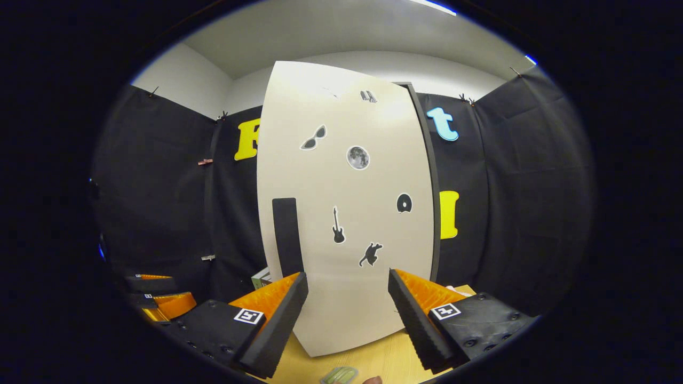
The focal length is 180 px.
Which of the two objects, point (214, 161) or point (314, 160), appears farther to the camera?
point (214, 161)

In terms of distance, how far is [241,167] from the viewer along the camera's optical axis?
2.244ft

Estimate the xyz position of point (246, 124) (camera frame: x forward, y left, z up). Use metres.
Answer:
(0.696, 0.482, 0.409)

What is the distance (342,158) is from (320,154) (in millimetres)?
41

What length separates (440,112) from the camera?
934 millimetres

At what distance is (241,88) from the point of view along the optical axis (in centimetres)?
71.5

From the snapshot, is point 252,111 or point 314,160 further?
point 252,111

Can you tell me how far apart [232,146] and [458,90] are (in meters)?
1.721

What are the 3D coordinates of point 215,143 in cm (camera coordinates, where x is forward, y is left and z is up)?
(64.6, 63.7, 30.1)

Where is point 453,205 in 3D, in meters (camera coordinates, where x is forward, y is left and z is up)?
(0.929, -0.704, -0.064)

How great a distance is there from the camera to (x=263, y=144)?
0.764 feet

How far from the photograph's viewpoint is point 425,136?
392 millimetres

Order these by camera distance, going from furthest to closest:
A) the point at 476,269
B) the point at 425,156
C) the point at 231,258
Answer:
the point at 476,269 → the point at 231,258 → the point at 425,156

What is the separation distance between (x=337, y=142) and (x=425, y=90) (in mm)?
1239

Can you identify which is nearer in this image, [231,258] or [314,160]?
[314,160]

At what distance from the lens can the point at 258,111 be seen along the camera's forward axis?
0.710m

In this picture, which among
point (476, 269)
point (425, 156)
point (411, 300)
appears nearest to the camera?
point (411, 300)

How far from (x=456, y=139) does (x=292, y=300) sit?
1.267 metres

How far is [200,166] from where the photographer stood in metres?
0.606

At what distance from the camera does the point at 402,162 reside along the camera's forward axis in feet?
1.153

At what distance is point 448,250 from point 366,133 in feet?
3.452

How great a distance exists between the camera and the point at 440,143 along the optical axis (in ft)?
3.071

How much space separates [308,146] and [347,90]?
0.187 m
